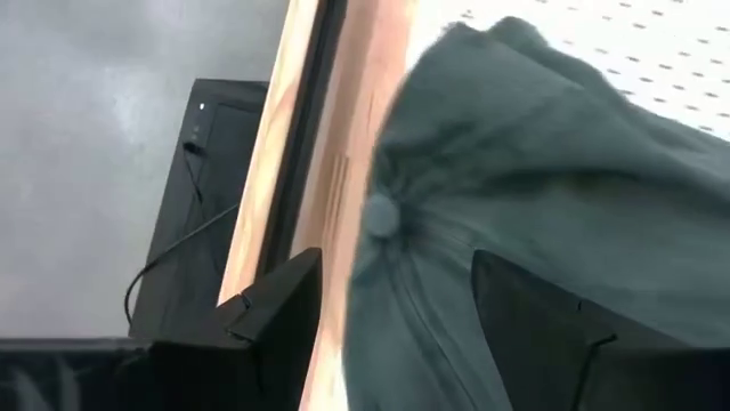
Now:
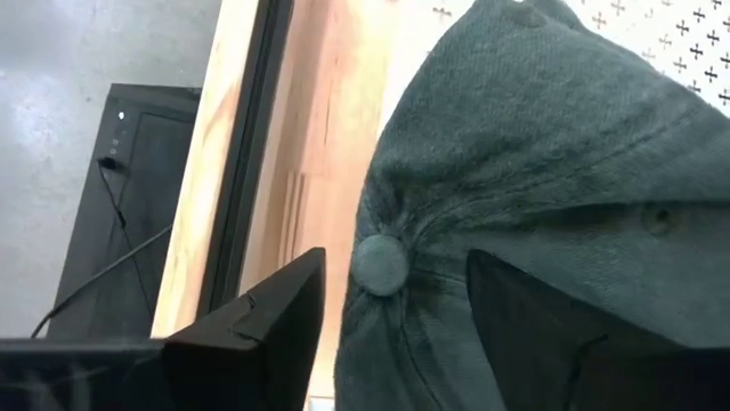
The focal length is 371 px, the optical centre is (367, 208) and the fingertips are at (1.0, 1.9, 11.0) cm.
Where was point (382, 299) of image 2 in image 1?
[381, 240]
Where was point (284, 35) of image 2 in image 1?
[337, 38]
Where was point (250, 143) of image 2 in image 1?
[304, 132]
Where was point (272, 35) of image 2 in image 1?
[326, 38]
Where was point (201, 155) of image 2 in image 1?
[265, 141]
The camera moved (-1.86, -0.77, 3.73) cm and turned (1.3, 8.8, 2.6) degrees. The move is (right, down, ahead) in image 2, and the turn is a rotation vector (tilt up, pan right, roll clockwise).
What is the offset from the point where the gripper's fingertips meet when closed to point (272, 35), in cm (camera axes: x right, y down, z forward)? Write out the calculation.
Same point in image 1: (326, 38)
Lens distortion: small
Without the rotation = (326, 38) rotated by (-1.3, -8.8, -2.6) degrees = (260, 46)
Parallax in x = 260 - 272 = -12 px
Pixels from centre = 260 - 367 = -107 px
Depth = (focal length * move right - pixels from centre * move ahead) / parallax = (371 * (-1.86) - (-107) * 3.73) / (-12) = (-690.06 - (-399.11)) / (-12) = -290.95 / (-12) = 24.2 cm
Right of the camera ~ -6.3 cm
Down from the camera ~ -11.4 cm
Offset = (right, down, depth) - fingertips = (-6.3, -11.4, 24.2) - (1.0, 1.9, 11.0) = (-7.3, -13.3, 13.2) cm
Between the fingers? no
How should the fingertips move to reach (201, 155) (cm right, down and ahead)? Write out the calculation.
Same point in image 1: (265, 141)
Lens distortion: small
Without the rotation = (265, 141) rotated by (-1.3, -8.8, -2.6) degrees = (198, 152)
Parallax in x = 198 - 201 = -3 px, too small to triangulate
Estimated depth ~ 22.5 cm
Right of the camera = (x - centre x) * depth / focal length = (201 - 367) * 22.5 / 371 = -10.1 cm
Down from the camera = (y - centre y) * depth / focal length = (155 - 208) * 22.5 / 371 = -3.2 cm
Offset = (right, down, depth) - fingertips = (-10.1, -3.2, 22.5) - (1.0, 1.9, 11.0) = (-11.1, -5.1, 11.5) cm
Between the fingers? no
